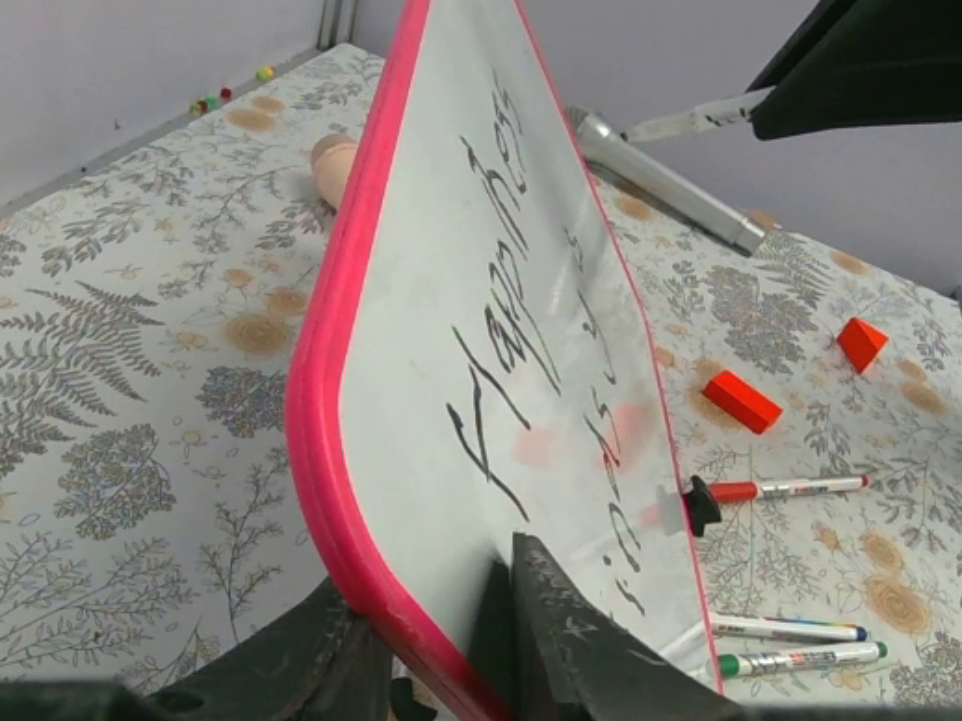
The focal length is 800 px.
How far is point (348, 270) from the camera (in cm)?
12.4
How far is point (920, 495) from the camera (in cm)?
55.4
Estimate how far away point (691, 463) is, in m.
0.51
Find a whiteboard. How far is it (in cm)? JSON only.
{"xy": [476, 400], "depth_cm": 16.6}
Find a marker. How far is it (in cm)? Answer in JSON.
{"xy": [836, 655], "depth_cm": 41.4}
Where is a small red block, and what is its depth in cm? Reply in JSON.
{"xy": [754, 409], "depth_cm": 55.0}
